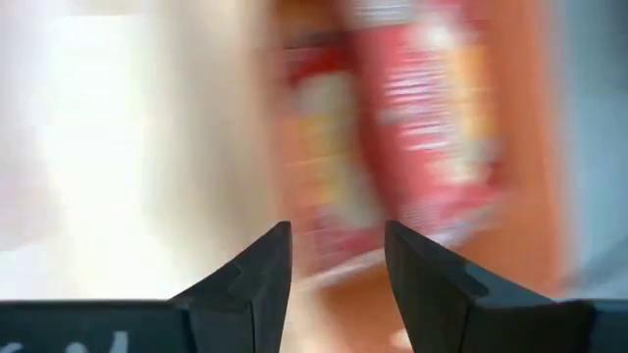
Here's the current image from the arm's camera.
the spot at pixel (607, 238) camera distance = 46.9 cm.
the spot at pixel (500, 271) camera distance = 24.3 cm.
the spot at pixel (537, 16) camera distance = 20.2 cm.
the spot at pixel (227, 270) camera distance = 7.0 cm.
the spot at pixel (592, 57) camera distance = 45.2 cm.
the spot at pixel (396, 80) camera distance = 20.1 cm.
